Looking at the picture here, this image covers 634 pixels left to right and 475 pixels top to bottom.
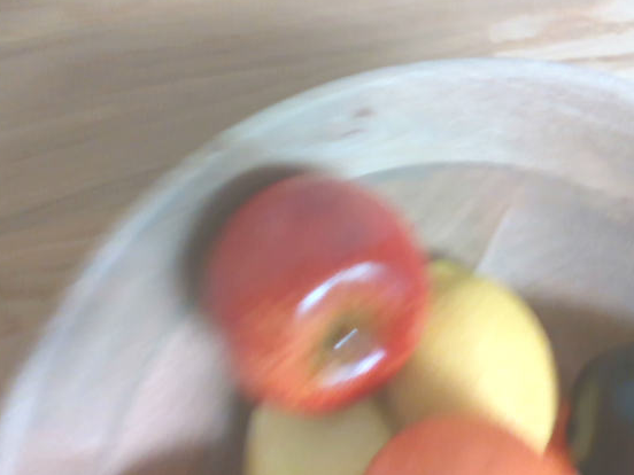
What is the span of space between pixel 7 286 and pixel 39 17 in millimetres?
141

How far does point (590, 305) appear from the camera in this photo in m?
0.327

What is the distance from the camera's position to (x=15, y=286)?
0.353m

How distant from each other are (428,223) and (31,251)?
0.199 metres

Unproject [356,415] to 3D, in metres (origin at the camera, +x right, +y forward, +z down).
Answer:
(0.016, 0.283, 0.073)

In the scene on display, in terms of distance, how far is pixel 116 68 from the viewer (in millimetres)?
366

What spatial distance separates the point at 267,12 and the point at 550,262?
19.4 cm

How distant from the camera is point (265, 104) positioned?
363mm

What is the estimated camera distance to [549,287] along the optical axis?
1.083 ft

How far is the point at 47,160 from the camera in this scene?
0.360 meters

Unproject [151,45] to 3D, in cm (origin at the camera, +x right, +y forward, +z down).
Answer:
(-8.7, 36.7, -10.1)

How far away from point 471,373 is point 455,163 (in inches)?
3.87

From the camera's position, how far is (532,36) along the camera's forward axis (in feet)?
1.213

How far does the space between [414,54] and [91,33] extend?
169mm

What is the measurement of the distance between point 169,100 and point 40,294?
0.118m

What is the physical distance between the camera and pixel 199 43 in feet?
1.206

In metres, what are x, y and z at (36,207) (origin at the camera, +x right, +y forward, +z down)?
(-0.143, 0.357, -0.015)

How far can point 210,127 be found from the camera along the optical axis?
361 mm
